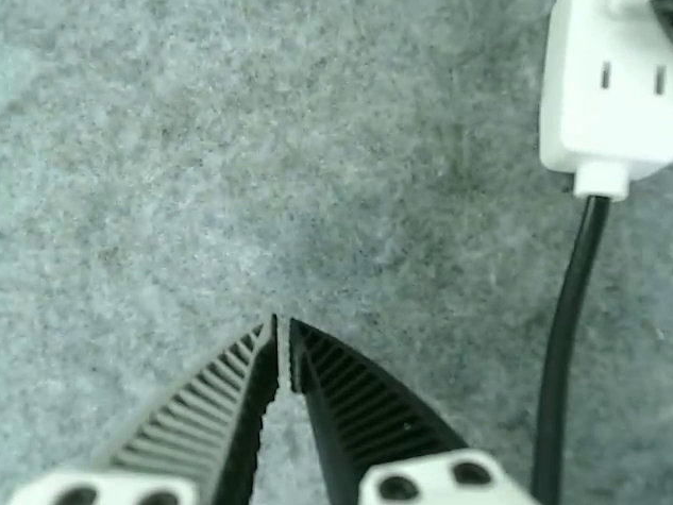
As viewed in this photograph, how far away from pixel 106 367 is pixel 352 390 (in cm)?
7.0

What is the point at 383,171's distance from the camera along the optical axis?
118 millimetres

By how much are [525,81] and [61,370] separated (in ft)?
0.450

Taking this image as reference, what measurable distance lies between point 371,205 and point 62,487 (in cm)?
8.2

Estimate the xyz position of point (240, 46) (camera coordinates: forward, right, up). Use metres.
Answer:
(0.118, -0.023, 0.051)

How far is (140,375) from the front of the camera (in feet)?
0.409

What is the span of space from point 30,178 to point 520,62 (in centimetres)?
12.6

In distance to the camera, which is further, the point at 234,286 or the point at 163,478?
the point at 234,286

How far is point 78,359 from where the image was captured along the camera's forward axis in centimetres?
12.6

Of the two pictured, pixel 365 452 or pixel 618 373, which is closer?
pixel 365 452

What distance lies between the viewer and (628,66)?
10.2 cm

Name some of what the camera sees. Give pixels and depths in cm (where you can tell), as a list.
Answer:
- white outlet socket (612,93): 10.2 cm
- black cord (565,326)

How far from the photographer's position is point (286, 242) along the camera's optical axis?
0.395 feet

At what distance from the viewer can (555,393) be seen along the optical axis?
10.7cm

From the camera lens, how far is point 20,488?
0.128m

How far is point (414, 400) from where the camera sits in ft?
0.299

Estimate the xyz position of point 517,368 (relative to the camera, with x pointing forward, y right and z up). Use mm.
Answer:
(119, 44, -28)

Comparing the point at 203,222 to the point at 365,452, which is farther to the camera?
the point at 203,222
